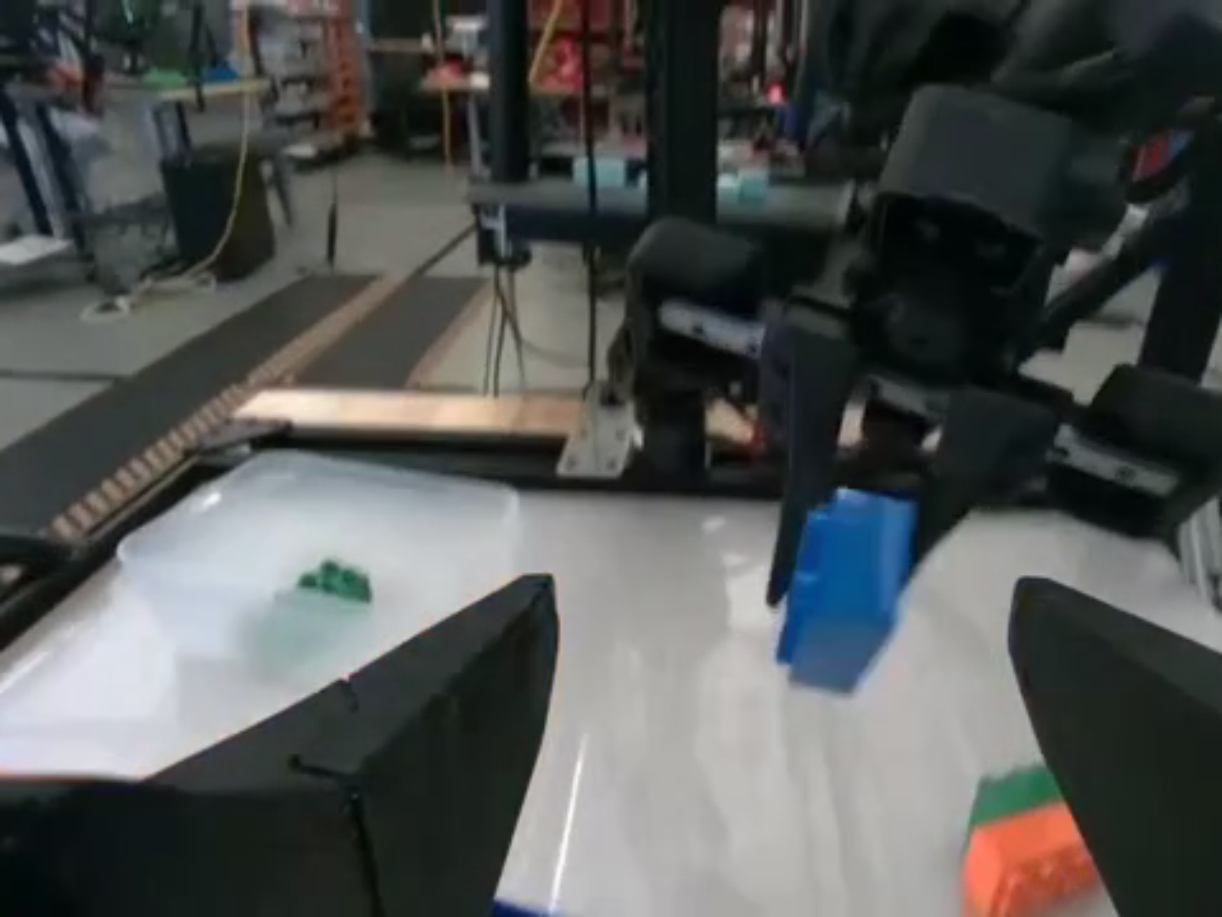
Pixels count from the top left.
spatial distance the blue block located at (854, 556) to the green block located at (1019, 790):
23 centimetres
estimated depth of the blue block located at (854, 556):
19 centimetres
